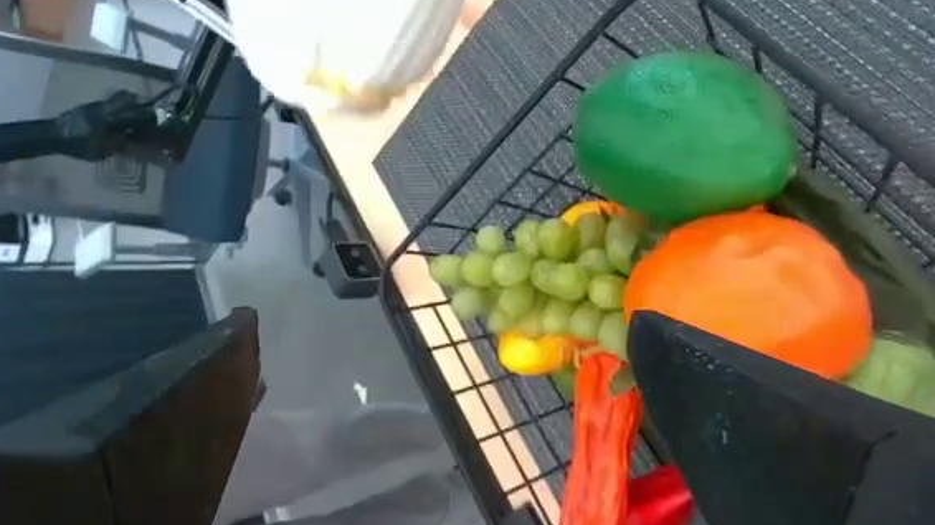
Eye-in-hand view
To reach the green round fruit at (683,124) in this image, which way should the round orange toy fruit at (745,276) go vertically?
up
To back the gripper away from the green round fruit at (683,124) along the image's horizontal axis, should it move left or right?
left
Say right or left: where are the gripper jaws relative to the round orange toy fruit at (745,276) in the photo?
left
